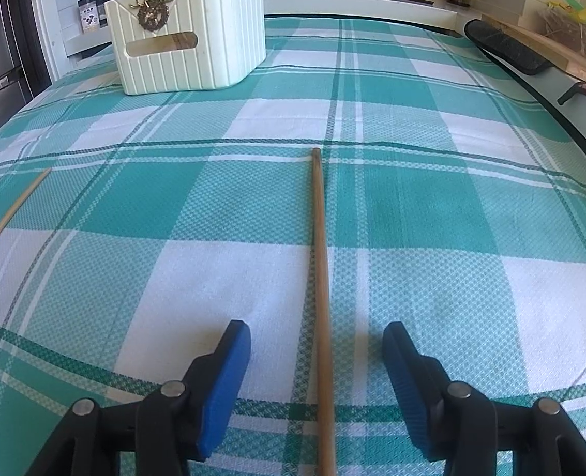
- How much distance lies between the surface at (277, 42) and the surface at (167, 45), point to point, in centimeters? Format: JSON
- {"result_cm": 21.0}
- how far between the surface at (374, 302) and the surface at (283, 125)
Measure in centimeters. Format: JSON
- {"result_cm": 16.2}
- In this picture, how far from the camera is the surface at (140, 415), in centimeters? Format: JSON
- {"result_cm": 6.4}
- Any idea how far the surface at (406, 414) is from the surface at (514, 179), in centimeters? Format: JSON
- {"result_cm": 19.1}
